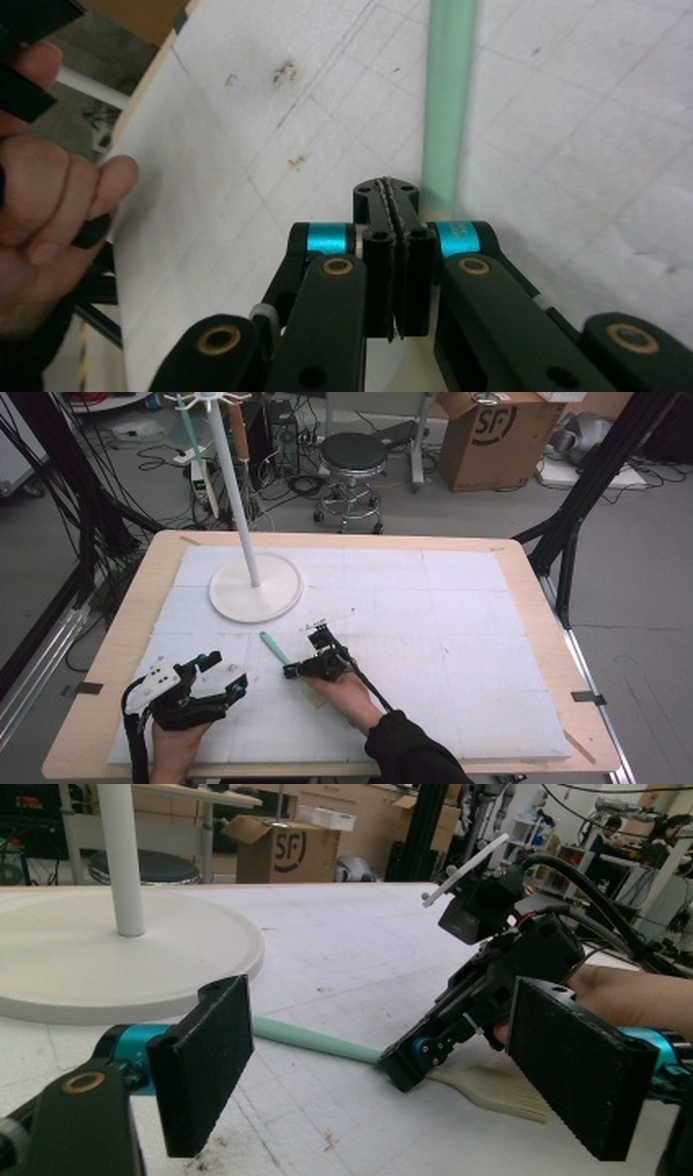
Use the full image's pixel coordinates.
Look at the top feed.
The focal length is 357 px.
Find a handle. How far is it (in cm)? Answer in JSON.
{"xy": [447, 99], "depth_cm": 10.8}
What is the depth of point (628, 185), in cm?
7.6
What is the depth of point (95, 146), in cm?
201.7
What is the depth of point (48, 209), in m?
0.17
